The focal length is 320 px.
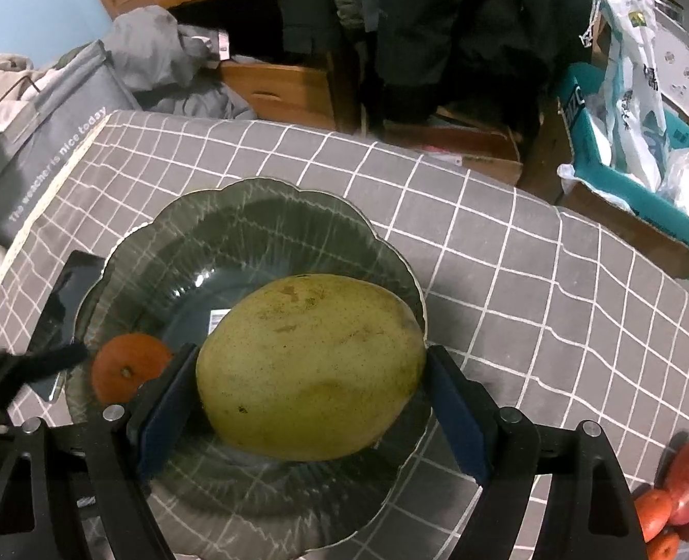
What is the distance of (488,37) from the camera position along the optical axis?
1.096 feet

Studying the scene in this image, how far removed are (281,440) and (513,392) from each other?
0.449 ft

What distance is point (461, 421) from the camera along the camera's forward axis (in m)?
0.08

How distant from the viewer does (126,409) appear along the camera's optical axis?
0.218 feet

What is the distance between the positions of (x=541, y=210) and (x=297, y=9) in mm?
448

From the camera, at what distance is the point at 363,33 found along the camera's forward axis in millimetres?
369

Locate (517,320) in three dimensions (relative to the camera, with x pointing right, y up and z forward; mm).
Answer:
(108, -26, 176)

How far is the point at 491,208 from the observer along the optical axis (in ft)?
0.68

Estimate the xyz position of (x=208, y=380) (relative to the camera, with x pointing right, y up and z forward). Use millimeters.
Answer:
(-41, -31, 88)

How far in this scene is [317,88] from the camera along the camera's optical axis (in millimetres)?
599

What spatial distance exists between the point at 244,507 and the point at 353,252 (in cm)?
18.0

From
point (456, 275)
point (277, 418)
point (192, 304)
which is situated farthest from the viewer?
point (192, 304)

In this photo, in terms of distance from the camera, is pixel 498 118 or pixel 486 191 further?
pixel 498 118

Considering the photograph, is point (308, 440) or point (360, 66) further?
point (360, 66)

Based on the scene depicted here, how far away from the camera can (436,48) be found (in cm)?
32.4

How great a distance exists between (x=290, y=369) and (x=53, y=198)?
444 mm

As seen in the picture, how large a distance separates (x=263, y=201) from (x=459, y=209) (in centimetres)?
13.9

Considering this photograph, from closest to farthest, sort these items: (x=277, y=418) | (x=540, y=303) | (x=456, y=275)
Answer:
1. (x=277, y=418)
2. (x=540, y=303)
3. (x=456, y=275)

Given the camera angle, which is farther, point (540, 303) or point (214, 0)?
point (214, 0)

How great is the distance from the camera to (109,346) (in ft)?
0.52

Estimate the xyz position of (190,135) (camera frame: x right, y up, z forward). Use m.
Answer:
(-0.158, 0.151, 0.278)

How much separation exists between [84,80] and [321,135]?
1.276ft

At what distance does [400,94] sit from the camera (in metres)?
0.56
